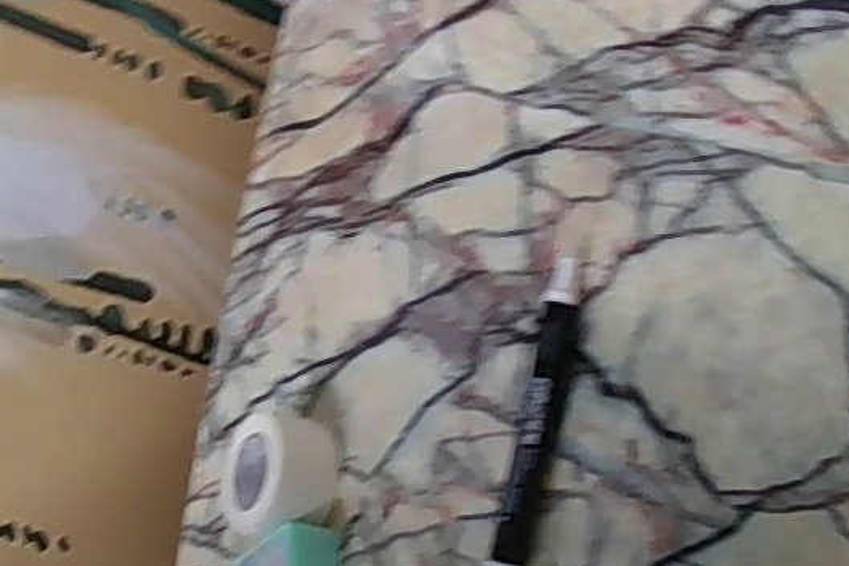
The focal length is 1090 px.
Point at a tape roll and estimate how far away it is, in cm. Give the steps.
Pixel: (283, 456)
Edge pixels: (275, 528), (283, 413)
Size in the image = sqrt((283 - 275)^2 + (528 - 413)^2) = 115 px
Physical size: about 5.9 cm
Distance from the camera = focal length * physical size / size in the image = 1090 * 5.9 / 115 = 55.9 cm
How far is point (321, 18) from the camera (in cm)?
72.6
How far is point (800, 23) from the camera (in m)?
0.368
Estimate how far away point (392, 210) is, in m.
0.578
